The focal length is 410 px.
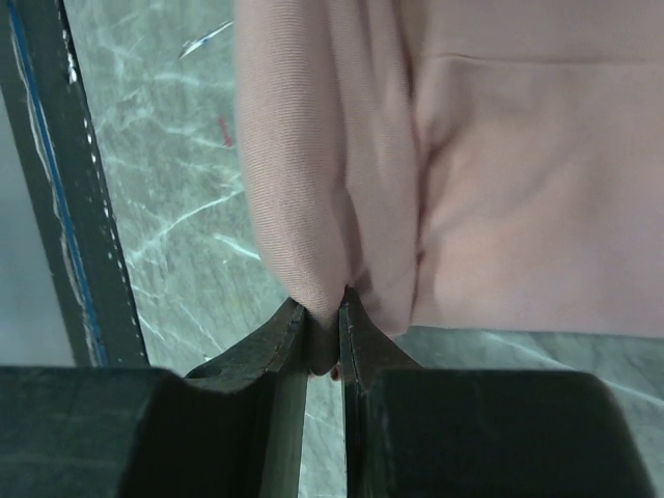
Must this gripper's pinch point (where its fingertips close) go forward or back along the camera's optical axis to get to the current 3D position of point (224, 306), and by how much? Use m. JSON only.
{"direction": "forward", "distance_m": 0.082}

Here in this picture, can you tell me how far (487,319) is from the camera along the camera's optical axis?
0.468 feet

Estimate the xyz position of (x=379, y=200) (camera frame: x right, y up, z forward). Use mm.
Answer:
(13, 16, 141)

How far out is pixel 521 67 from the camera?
119mm

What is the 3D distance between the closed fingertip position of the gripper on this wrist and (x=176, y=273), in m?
0.141

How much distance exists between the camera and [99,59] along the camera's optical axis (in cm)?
26.1

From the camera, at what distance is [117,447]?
0.030 meters

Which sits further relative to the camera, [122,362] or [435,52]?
[122,362]

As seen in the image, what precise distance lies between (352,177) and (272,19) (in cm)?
5.3

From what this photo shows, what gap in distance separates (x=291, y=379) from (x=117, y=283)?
25.5 cm

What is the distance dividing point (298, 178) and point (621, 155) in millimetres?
89

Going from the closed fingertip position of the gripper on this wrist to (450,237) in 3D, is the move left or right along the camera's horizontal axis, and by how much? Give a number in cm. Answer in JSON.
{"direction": "right", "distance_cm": 4.4}

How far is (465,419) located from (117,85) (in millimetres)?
293

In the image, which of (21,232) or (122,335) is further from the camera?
(21,232)

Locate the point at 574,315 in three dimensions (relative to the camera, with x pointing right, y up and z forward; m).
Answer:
(0.073, -0.022, 0.127)

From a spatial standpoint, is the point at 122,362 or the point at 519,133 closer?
the point at 519,133

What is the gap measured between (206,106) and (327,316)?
0.142 metres

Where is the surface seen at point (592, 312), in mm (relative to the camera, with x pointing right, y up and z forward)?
(77, -20, 124)

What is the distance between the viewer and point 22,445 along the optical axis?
0.098ft

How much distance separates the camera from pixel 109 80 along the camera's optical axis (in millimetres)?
258

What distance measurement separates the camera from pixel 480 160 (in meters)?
0.131

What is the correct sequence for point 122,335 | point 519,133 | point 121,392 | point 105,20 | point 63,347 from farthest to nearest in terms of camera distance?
1. point 63,347
2. point 122,335
3. point 105,20
4. point 519,133
5. point 121,392

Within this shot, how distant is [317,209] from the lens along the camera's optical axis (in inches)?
4.93

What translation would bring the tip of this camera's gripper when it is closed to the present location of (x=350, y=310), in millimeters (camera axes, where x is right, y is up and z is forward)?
(8, 0, -33)

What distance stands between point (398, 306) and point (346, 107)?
2.86 inches

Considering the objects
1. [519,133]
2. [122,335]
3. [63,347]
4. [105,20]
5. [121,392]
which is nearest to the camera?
[121,392]

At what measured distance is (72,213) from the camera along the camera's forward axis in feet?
1.032
